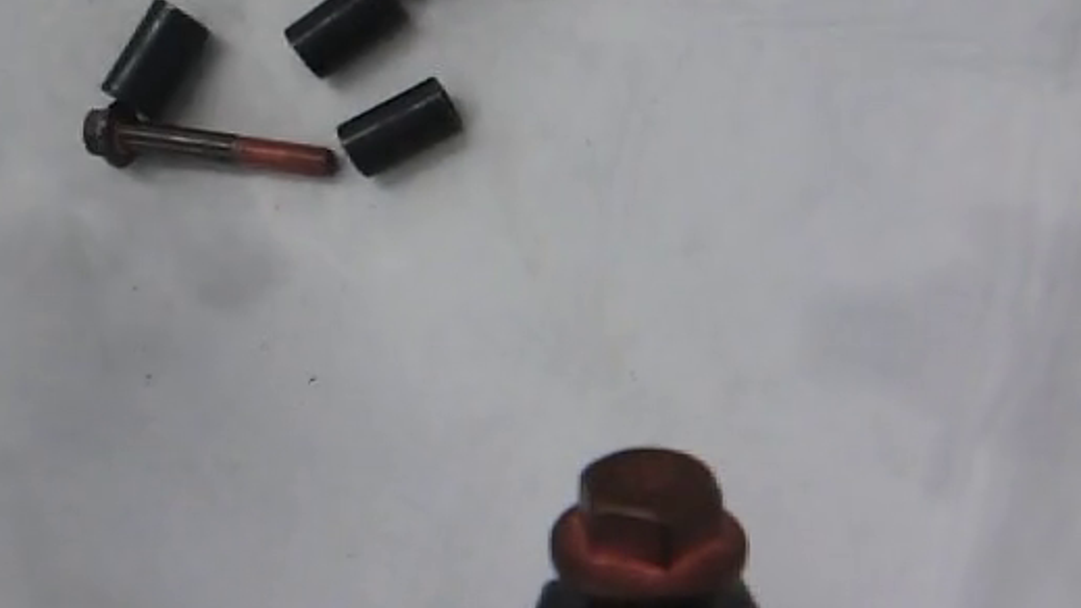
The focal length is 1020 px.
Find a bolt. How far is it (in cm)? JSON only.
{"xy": [115, 134], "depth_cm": 31.8}
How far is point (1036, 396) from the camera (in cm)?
30.6
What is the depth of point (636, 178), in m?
0.318
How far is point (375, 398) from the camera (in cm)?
31.7
